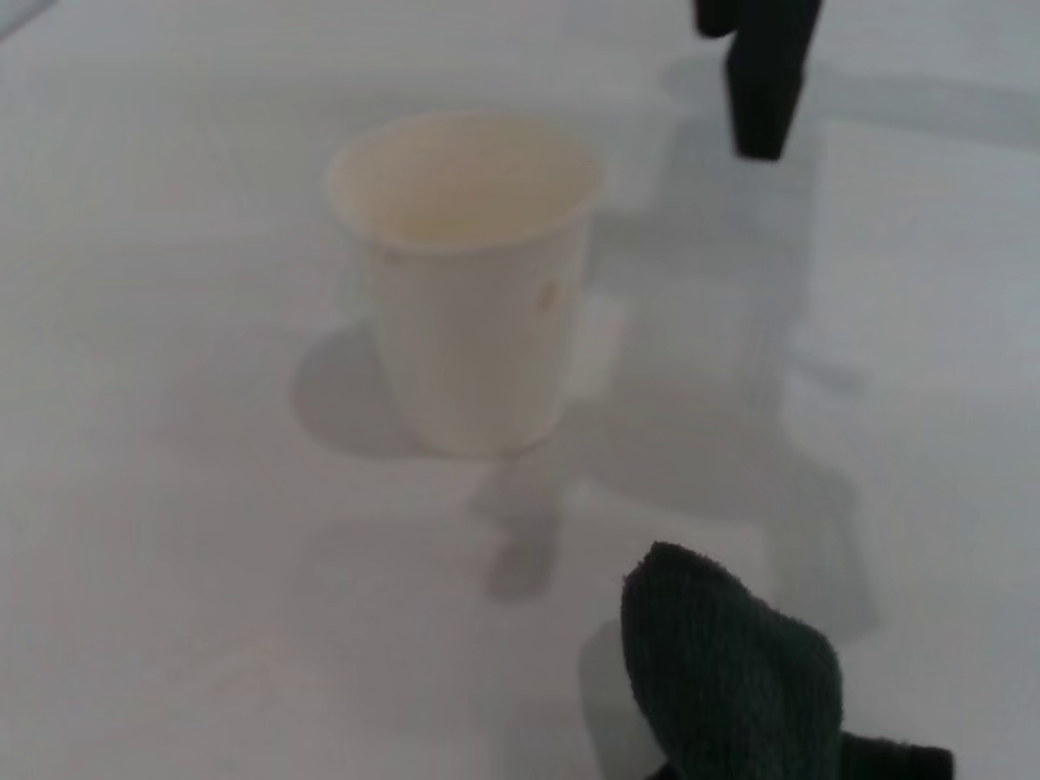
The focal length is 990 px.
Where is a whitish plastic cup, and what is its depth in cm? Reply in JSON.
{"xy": [473, 277], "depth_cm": 23.1}
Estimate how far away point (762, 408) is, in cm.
30.3
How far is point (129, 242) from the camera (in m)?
0.37
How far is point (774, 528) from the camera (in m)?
0.27
